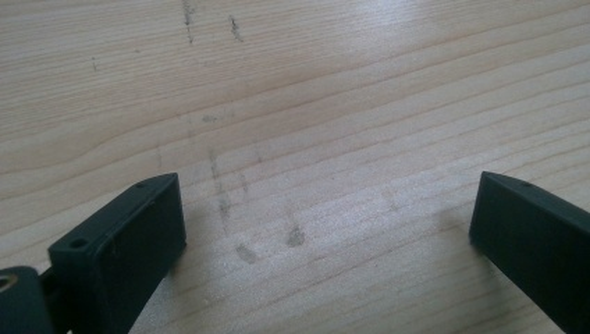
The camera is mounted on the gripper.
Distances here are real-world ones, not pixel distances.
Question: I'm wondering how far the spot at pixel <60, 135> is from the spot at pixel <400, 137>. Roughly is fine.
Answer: ~13 centimeters

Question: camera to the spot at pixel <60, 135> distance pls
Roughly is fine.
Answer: ~12 centimeters

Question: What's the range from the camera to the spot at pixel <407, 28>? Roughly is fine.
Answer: ~14 centimeters

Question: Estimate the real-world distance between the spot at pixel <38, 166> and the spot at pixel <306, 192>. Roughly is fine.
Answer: ~10 centimeters

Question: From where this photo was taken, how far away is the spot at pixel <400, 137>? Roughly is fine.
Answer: ~12 centimeters

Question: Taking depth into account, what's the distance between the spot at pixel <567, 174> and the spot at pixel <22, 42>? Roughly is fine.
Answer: ~23 centimeters

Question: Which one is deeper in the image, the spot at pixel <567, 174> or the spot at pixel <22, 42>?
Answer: the spot at pixel <22, 42>

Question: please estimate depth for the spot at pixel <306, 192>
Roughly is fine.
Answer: ~11 centimeters

